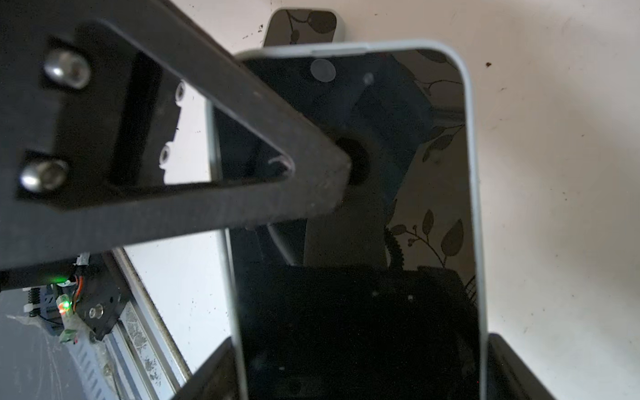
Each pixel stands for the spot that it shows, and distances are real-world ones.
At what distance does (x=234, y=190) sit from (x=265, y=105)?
0.069 feet

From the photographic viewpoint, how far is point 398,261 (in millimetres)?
87

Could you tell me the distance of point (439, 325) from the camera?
0.287ft

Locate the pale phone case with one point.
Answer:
[474,199]

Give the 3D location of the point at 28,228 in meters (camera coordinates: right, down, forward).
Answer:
(-0.057, 0.005, 0.070)

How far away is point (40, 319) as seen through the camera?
1.367 ft

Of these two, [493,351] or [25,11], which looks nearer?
[25,11]

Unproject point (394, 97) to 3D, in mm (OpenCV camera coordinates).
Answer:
(22, -27, 83)

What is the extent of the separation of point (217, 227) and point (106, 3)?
4.9cm

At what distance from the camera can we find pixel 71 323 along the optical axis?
0.374m

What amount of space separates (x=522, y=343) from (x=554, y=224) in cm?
6.4

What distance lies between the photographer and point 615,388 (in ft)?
0.445

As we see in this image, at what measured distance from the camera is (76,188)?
0.252 feet

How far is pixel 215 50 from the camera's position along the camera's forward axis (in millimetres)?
72

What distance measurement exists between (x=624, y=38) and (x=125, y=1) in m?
0.218

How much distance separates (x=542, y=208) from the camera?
0.155m

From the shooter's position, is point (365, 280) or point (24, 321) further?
point (24, 321)

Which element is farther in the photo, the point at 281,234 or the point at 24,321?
the point at 24,321
